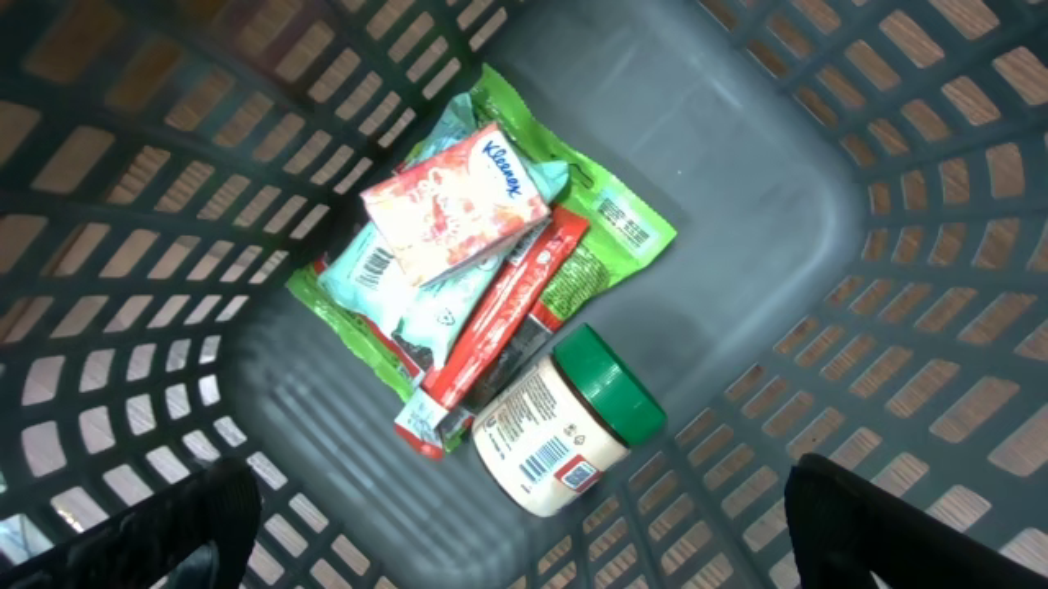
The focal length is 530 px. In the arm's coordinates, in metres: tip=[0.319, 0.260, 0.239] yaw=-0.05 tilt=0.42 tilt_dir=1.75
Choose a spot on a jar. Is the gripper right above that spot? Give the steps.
Jar: at (559, 427)
Where the gripper would land: (558, 347)
Offset right in the picture ~ 0.002 m
Offset up in the picture ~ -0.036 m
Picture right, in the arm's axes = (cos(yaw), sin(yaw)) = (cos(-0.05), sin(-0.05)) = (0.999, -0.050)
Picture up, in the arm's axes = (-sin(yaw), cos(yaw)) = (0.050, 0.999)
Move = offset right * picture right + offset up * picture up = 0.002 * (0.999, -0.050) + (-0.036) * (0.050, 0.999) = (0.000, -0.036) m
Target = tip + move = (0.319, 0.260) + (0.000, -0.036) = (0.319, 0.224) m
Length of the move = sqrt(0.000**2 + (-0.036)**2) = 0.036 m
Lined up (within 0.02 m)? 0.036 >= 0.02, so no
